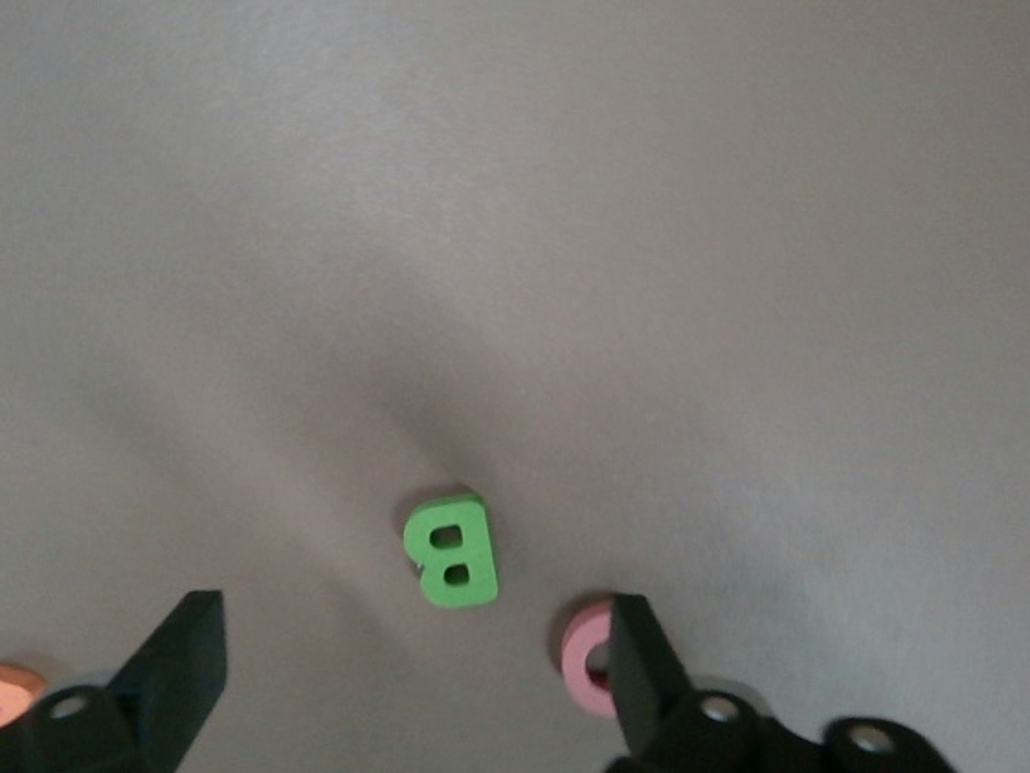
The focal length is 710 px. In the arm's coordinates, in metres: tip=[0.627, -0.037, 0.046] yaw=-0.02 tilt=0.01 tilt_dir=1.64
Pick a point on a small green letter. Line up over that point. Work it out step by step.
Small green letter: at (445, 537)
Spot straight below the gripper: (426, 569)
Offset right in the image ≈ 0.005 m
Offset up in the image ≈ 0.009 m
Image right, in the arm's axes = (cos(yaw), sin(yaw)) = (cos(-0.02), sin(-0.02)) = (1.000, -0.020)
Image up, in the arm's axes = (-sin(yaw), cos(yaw)) = (0.020, 1.000)
Move = offset right * image right + offset up * image up = 0.005 * (1.000, -0.020) + 0.009 * (0.020, 1.000) = (0.005, 0.009) m
Target = tip + move = (0.627, -0.037) + (0.005, 0.009) = (0.632, -0.028) m
Length of the move = sqrt(0.005^2 + 0.009^2) = 0.010 m
Lined up already (within 0.02 m)? 0.010 < 0.02, so yes
